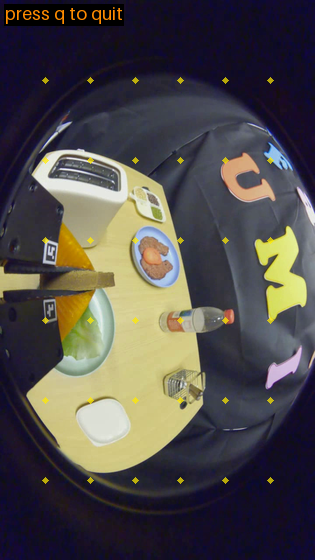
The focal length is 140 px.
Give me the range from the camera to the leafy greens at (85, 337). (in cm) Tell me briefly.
Around 22.3 cm.
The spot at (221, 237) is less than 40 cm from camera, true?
no
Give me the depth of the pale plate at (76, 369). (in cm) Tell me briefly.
Roughly 18.9 cm from the viewpoint.
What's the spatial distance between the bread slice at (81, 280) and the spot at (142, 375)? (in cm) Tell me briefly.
About 33.0 cm apart.
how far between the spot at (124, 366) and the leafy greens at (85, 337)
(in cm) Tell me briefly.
Estimated: 13.5 cm.
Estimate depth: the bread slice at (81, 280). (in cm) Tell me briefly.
10.3 cm from the camera.
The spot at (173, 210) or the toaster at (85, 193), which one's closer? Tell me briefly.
Looks like the toaster at (85, 193).
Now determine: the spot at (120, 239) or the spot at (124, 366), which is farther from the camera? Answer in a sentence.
The spot at (120, 239) is further.
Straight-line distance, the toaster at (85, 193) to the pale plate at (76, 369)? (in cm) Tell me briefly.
Looks like 29.4 cm.
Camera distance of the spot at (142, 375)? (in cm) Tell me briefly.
Around 31.8 cm.
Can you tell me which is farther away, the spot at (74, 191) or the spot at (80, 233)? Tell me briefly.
The spot at (80, 233).
